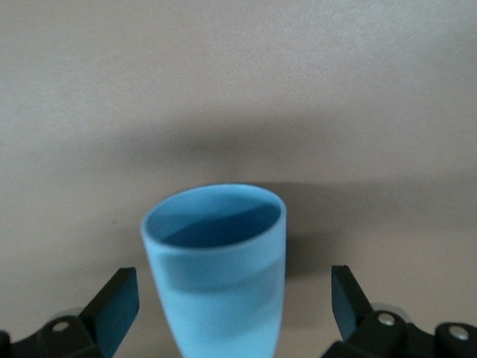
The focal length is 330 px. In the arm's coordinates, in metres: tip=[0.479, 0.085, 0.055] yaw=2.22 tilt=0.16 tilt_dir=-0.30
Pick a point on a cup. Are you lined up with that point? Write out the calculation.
Cup: at (214, 238)
Where the gripper would land: (235, 274)
Gap right in the image: about -0.022 m
Gap up in the image: about -0.002 m
Image right, in the arm's axes = (cos(yaw), sin(yaw)) = (cos(2.22), sin(2.22)) = (-0.605, 0.797)
Image up, in the arm's axes = (-sin(yaw), cos(yaw)) = (-0.797, -0.605)
Move = gap right * image right + gap up * image up = -0.022 * (-0.605, 0.797) + (-0.002) * (-0.797, -0.605) = (0.015, -0.016) m
New position = tip + move = (0.479, 0.085) + (0.015, -0.016) = (0.494, 0.069) m
Length of the move = sqrt(0.015^2 + (-0.016)^2) = 0.022 m
Lined up (within 0.02 m)? 0.022 >= 0.02, so no
